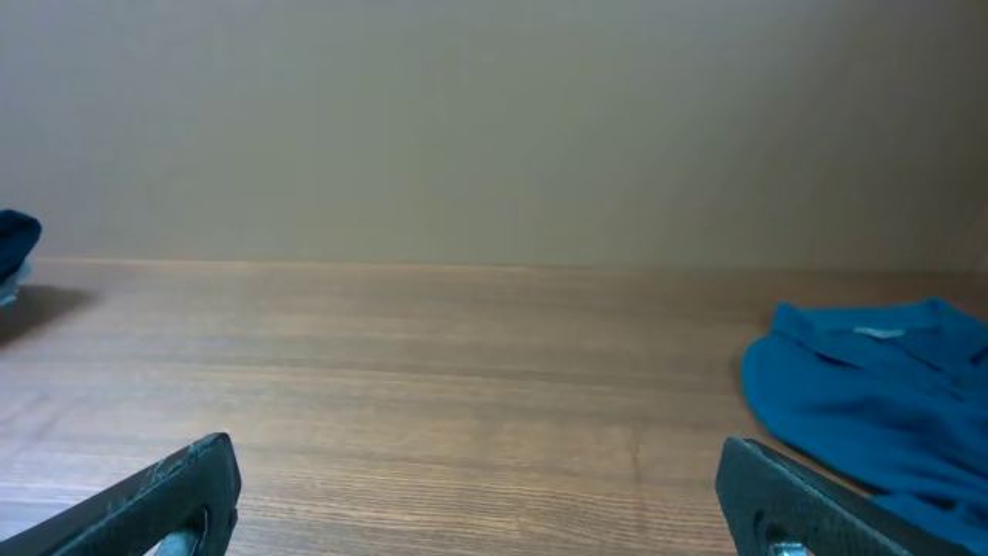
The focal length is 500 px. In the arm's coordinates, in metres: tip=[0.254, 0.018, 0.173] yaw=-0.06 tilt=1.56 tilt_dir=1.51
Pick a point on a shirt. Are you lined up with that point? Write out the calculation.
Shirt: at (872, 394)
Spot straight below the gripper: below the picture
Gap right in the picture ~ 0.279 m
Gap up in the picture ~ 0.223 m
Picture right, in the arm's axes = (cos(yaw), sin(yaw)) = (cos(-0.06), sin(-0.06)) = (0.998, -0.060)
Picture up, in the arm's axes = (-sin(yaw), cos(yaw)) = (0.060, 0.998)
Move = gap right * picture right + gap up * picture up = 0.279 * (0.998, -0.060) + 0.223 * (0.060, 0.998) = (0.292, 0.206) m
Target = tip + move = (0.254, 0.018) + (0.292, 0.206) = (0.546, 0.224) m
Length of the move = sqrt(0.292**2 + 0.206**2) = 0.357 m
Lined up (within 0.02 m)? 0.357 >= 0.02, so no
